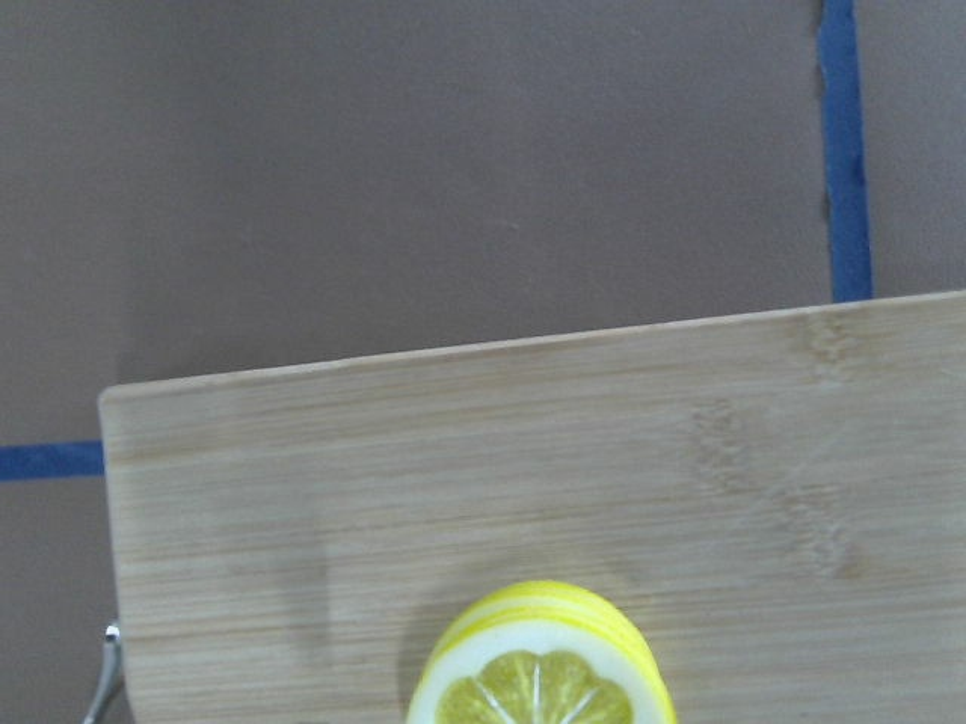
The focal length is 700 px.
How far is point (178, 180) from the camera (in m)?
0.200
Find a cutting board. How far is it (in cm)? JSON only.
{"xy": [749, 478], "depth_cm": 16.9}
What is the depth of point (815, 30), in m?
0.186
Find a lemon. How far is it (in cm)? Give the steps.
Location: (541, 652)
Edges: (432, 652), (649, 652)
Apparent span = 649 − 432 = 217 px
Actual span ≈ 5.0 cm
Distance = focal length × actual span / apparent span = 700 × 5.0 / 217 = 16.1 cm
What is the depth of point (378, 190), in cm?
19.5
